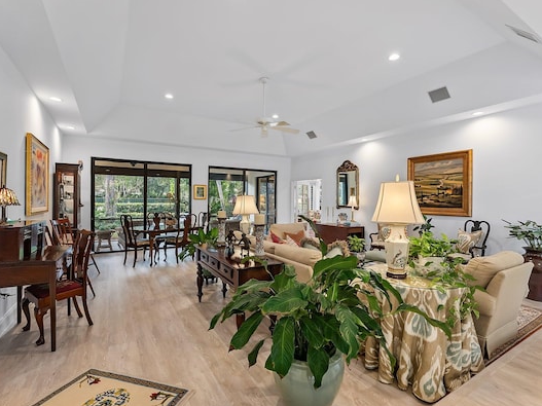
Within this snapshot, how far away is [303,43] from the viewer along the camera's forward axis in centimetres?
390

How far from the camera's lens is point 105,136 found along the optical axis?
7.23m

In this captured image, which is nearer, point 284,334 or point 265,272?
point 284,334

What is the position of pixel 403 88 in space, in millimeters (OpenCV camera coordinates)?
(2411, -2073, 5252)

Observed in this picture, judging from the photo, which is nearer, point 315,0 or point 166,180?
point 315,0

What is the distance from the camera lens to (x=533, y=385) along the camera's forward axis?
6.81ft

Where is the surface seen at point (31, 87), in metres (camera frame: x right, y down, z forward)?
(-3.09, -1.49, 3.79)

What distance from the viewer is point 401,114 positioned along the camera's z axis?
227 inches

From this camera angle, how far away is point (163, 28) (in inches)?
142

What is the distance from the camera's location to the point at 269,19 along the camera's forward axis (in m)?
3.37

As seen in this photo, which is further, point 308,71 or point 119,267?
point 119,267

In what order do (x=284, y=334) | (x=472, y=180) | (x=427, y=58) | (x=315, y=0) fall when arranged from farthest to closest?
(x=472, y=180), (x=427, y=58), (x=315, y=0), (x=284, y=334)

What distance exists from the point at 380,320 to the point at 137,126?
7.03 m

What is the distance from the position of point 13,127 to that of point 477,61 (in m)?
6.10

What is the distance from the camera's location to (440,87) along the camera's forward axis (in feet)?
16.0

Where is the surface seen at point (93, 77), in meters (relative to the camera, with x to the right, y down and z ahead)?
(-2.41, -1.70, 3.97)

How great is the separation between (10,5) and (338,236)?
271 inches

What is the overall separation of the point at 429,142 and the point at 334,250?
14.6 ft

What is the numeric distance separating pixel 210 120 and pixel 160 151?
167 centimetres

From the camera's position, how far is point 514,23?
2.93 meters

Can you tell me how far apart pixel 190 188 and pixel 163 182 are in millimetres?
787

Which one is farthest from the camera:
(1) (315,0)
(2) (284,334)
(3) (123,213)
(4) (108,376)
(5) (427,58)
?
(3) (123,213)

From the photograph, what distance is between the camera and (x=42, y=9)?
222 centimetres
